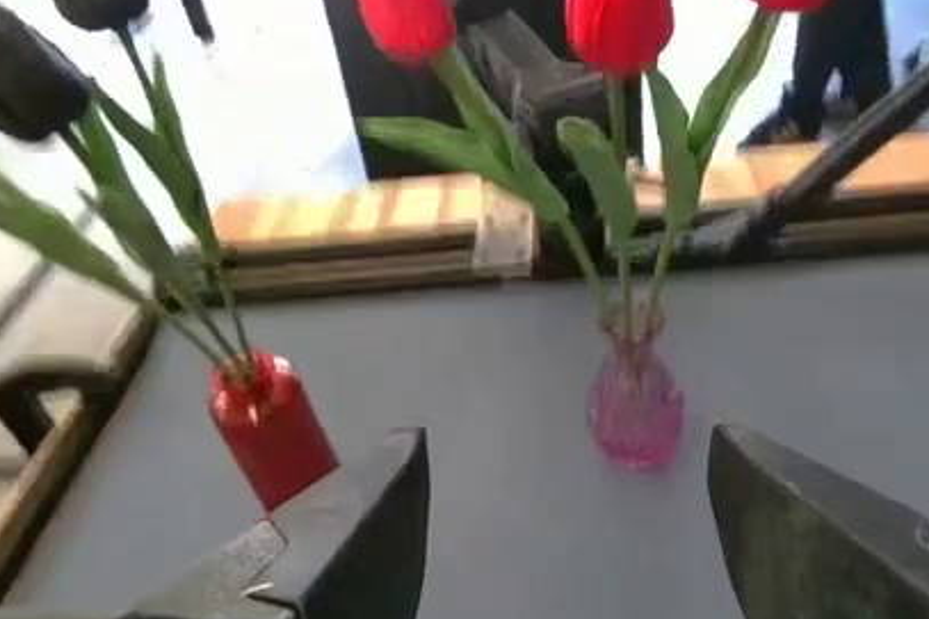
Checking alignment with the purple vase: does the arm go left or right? right
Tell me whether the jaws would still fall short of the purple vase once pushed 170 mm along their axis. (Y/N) Y
